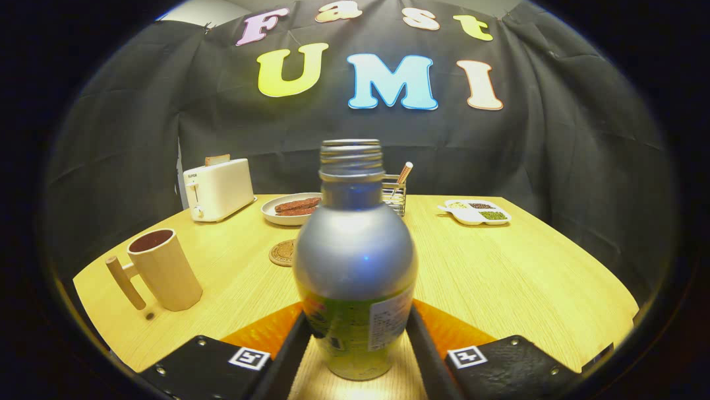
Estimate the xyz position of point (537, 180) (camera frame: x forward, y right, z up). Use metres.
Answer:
(0.594, 0.683, 0.105)

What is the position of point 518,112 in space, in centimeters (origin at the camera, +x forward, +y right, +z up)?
(60.5, 64.1, 42.2)

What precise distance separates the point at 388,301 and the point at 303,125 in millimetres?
833

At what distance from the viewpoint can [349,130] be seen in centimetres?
76.6

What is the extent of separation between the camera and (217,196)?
1.675ft

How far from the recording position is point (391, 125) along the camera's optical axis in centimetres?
73.4

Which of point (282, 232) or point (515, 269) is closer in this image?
point (515, 269)

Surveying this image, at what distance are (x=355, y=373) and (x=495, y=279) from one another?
9.25 inches

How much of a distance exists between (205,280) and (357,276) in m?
0.322

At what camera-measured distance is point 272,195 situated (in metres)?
0.755

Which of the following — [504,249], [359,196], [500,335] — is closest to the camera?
[359,196]

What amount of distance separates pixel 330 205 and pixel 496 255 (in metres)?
0.335

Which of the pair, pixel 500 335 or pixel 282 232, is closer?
pixel 500 335

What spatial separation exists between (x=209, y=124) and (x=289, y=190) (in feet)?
2.009

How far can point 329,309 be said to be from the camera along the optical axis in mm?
85

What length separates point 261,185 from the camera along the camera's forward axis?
886mm

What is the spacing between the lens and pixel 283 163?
0.843m

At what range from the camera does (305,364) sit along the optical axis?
0.437ft

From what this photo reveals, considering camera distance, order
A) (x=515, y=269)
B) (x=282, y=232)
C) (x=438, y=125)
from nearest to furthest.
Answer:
(x=515, y=269)
(x=282, y=232)
(x=438, y=125)

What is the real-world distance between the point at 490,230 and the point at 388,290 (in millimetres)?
412

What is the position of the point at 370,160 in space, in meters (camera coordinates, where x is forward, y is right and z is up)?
(0.087, 0.006, 0.018)

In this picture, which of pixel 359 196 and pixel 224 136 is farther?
pixel 224 136

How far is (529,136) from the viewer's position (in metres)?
0.594
